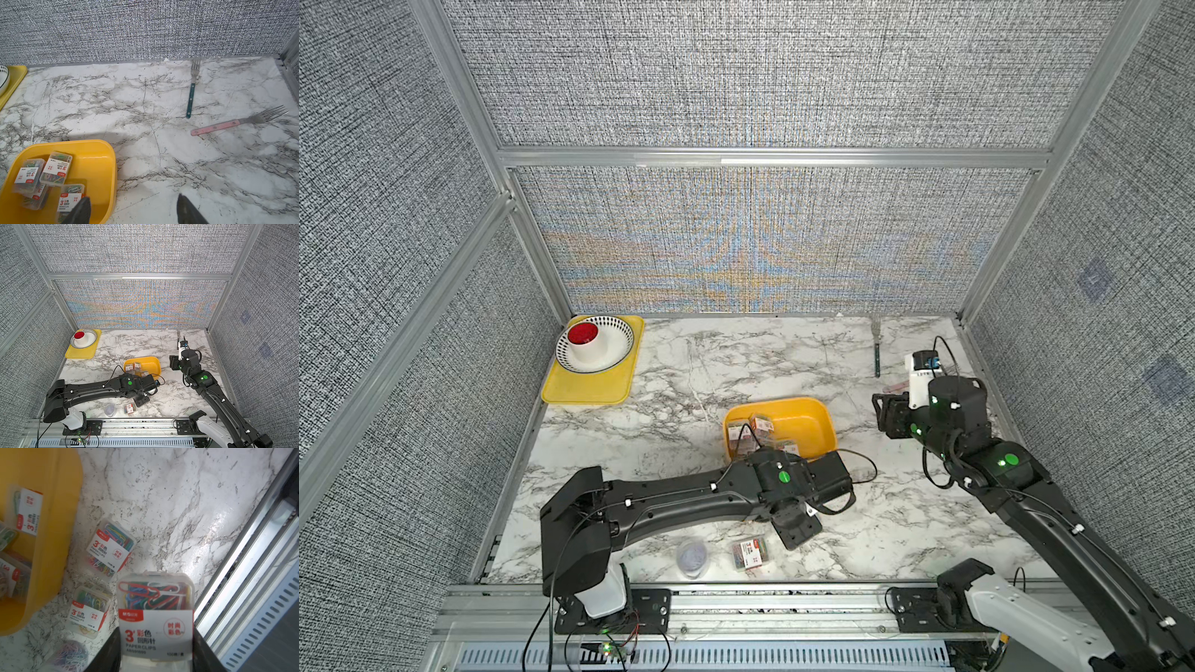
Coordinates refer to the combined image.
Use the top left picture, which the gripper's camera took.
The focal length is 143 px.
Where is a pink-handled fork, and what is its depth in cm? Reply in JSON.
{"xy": [220, 127], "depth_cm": 36.2}
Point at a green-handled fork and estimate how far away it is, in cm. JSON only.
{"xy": [191, 97], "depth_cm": 41.6}
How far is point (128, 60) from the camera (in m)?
0.590
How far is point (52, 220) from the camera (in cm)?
31.5
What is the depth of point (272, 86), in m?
0.402
